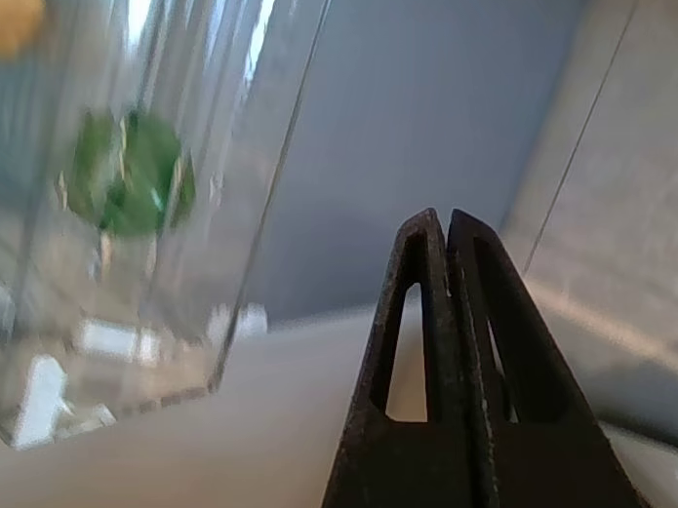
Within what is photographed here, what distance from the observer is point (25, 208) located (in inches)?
23.66

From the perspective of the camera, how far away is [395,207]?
93.9 centimetres

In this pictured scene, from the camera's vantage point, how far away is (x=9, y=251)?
604 millimetres

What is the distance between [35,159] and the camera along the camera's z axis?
594mm

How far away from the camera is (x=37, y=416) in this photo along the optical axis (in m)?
0.378

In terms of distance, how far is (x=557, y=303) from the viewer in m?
1.162

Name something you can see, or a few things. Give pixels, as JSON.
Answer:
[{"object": "pepper", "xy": [131, 175]}]
